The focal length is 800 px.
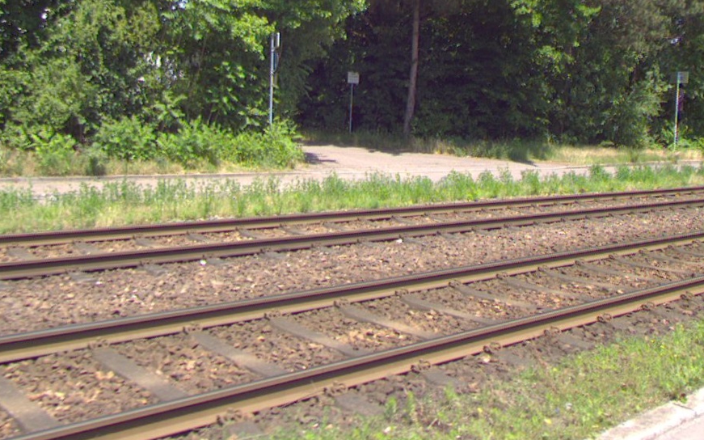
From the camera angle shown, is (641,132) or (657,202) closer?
(657,202)

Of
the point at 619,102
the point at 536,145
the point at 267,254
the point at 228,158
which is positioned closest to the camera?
the point at 267,254

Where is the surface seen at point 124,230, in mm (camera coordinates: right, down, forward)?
(-2603, 107, 9089)

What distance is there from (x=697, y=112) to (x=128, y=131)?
30366 mm

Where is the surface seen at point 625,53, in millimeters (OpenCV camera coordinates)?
(11738, -6885, 34664)

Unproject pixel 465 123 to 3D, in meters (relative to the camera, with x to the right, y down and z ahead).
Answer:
(4.45, -3.67, 31.68)

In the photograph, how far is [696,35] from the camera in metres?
37.0

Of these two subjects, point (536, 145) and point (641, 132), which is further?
point (641, 132)

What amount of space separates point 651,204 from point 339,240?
7514 mm

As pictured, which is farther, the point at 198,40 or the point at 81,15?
the point at 198,40

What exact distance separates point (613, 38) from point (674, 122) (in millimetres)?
5176

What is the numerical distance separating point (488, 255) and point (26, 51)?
13.7m

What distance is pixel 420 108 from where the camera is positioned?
32.5 m

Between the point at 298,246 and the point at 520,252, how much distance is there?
8.26ft

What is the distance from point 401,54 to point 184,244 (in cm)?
2445

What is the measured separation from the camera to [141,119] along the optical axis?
18614 millimetres

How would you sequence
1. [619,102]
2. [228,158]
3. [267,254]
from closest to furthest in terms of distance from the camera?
[267,254]
[228,158]
[619,102]

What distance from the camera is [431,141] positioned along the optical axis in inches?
1231

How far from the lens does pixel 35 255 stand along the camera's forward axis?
7869 millimetres

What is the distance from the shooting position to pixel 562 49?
31.9 m

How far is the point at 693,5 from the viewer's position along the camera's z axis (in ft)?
114

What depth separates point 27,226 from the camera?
919cm

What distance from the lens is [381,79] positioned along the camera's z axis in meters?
32.3
